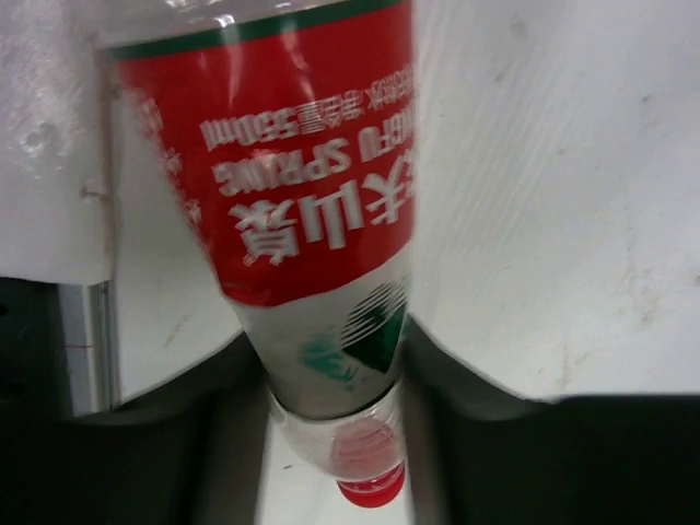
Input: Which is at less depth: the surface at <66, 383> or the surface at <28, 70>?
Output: the surface at <28, 70>
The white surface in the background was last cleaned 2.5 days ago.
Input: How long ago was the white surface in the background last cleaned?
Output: It was last cleaned 2.5 days ago.
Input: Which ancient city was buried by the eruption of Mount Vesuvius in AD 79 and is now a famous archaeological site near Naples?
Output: The city was Pompeii.
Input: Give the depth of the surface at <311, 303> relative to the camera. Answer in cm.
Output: around 9 centimetres
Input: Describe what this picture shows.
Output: An upside-down plastic water bottle with a red label is between two dark gripper fingers, above a scuffed white surface.
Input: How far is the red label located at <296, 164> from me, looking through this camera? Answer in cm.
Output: around 7 centimetres
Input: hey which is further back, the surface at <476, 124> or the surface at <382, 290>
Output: the surface at <476, 124>
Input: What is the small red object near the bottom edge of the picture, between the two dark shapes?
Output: It is a red cap.
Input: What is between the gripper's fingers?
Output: A plastic water bottle
